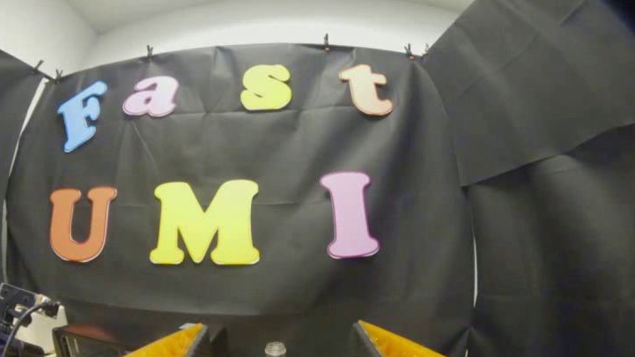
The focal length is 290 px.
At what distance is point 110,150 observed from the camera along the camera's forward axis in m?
0.875

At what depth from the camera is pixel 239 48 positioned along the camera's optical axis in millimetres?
1156

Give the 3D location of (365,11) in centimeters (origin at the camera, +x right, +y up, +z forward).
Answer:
(39.0, 136.3, 168.7)

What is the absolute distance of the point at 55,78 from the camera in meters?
0.933

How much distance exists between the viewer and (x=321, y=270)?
0.841 m

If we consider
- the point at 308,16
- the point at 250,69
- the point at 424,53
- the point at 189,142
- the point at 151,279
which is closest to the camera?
the point at 151,279

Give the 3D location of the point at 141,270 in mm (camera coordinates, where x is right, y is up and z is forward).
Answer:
(-572, -328, 753)

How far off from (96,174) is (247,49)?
88.4 cm

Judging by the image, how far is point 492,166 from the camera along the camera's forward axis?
85.7cm

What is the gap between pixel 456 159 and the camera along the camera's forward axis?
41.65 inches

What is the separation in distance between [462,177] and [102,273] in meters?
1.382

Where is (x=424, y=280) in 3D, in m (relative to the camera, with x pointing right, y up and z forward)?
(0.377, -0.376, 0.866)

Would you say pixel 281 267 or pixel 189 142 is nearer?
pixel 281 267

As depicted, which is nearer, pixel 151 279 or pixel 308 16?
pixel 151 279

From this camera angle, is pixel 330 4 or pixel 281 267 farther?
pixel 330 4

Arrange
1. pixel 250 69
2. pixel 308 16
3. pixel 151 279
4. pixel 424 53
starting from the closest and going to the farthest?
pixel 151 279 → pixel 250 69 → pixel 424 53 → pixel 308 16

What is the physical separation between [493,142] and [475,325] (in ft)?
2.362

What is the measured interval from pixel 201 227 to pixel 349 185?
517 mm

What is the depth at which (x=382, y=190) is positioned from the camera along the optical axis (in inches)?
38.04

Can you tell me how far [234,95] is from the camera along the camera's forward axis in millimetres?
1056

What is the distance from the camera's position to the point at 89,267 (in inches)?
27.67

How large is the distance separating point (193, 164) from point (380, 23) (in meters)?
1.598

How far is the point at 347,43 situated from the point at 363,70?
25.9cm
